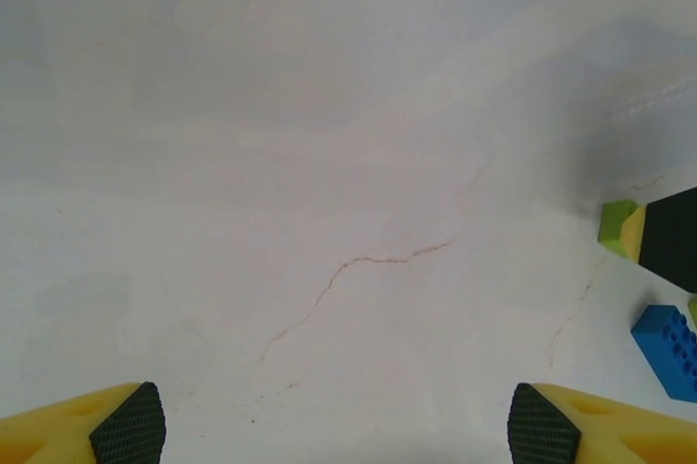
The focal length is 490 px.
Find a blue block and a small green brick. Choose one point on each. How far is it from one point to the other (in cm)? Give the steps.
Blue block: at (664, 335), depth ~ 33.1 cm
Small green brick: at (616, 211), depth ~ 34.1 cm
Difference across the image ~ 8.9 cm
Depth difference = 34.1 - 33.1 = 1.0 cm
Distance = sqrt(difference across the image**2 + depth difference**2) = sqrt(8.9**2 + 1.0**2) = 9.0 cm
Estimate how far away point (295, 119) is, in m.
0.25
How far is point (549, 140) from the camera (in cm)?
33.5
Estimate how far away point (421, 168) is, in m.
0.28
